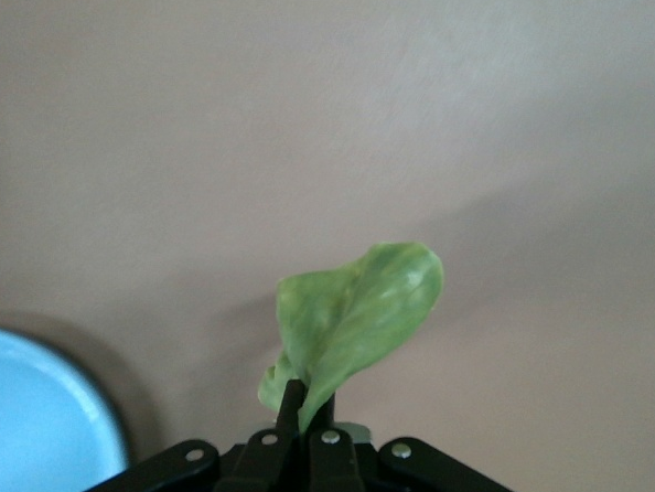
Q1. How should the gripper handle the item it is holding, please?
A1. Please hold it with a light, gentle grip so that it isn't crushed or torn.

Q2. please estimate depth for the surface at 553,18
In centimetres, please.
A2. 25.7 cm.

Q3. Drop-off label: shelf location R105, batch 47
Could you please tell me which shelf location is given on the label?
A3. R105

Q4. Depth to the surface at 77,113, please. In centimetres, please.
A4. 26.6 cm.

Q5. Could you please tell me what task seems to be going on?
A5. Picking up and moving a leaf

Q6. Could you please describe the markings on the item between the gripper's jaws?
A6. It has mottled patches of lighter and darker green.

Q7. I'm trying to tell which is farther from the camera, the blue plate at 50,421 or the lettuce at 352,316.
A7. The blue plate.

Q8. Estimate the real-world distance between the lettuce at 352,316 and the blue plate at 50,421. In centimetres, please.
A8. 25.6 cm.

